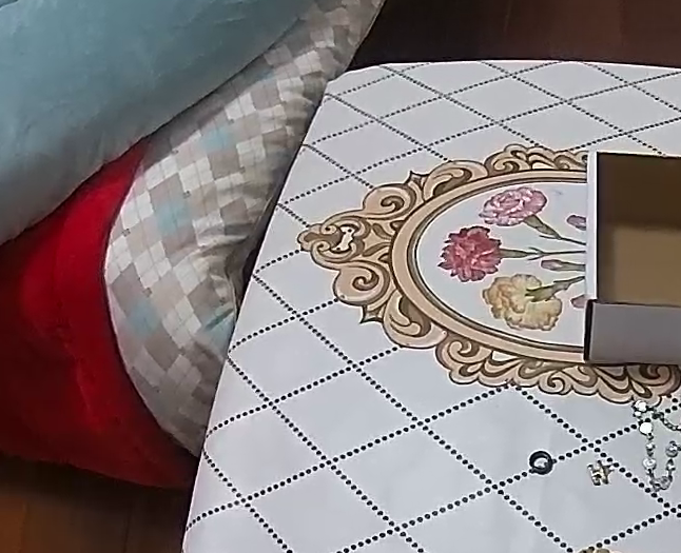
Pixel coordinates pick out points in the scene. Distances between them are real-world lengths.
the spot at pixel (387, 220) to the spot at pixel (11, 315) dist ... 36.1 cm
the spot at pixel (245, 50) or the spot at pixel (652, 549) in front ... the spot at pixel (652, 549)
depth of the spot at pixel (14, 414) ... 69.4 cm
